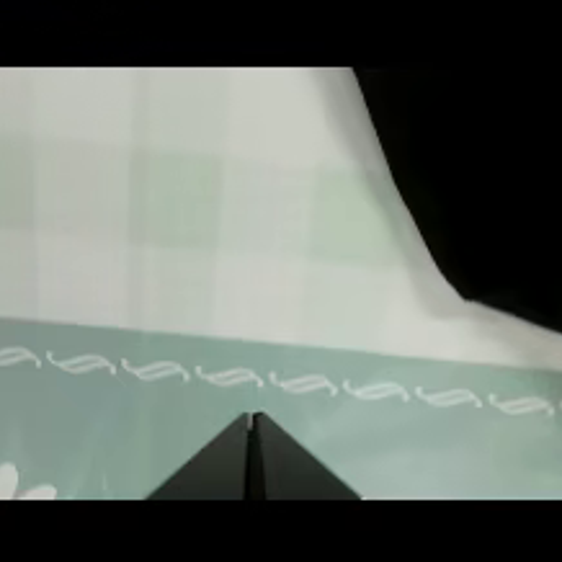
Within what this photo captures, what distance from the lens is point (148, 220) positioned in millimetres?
281

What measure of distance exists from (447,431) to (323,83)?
0.192m

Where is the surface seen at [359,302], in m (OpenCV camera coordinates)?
(0.039, 0.011, 0.299)

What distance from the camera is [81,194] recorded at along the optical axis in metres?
0.275

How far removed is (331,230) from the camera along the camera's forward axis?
288 mm

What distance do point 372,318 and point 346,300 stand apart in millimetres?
17

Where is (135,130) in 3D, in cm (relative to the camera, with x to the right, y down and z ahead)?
(-6.6, -6.8, 26.9)

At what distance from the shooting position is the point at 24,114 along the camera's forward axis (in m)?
0.264

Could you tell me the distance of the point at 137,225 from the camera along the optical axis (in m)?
0.282

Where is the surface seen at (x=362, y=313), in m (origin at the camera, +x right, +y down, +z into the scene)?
(0.041, 0.016, 0.301)

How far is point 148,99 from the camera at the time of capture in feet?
0.872

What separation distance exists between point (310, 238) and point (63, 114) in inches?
4.99

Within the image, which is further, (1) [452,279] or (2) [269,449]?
(1) [452,279]

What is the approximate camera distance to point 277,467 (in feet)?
0.477

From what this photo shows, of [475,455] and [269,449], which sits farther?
[475,455]

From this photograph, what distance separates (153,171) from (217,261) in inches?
2.05

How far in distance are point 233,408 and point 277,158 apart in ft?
0.428

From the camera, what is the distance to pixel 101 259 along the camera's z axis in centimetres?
28.5

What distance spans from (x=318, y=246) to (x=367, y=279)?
0.030 meters

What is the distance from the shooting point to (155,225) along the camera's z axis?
282mm
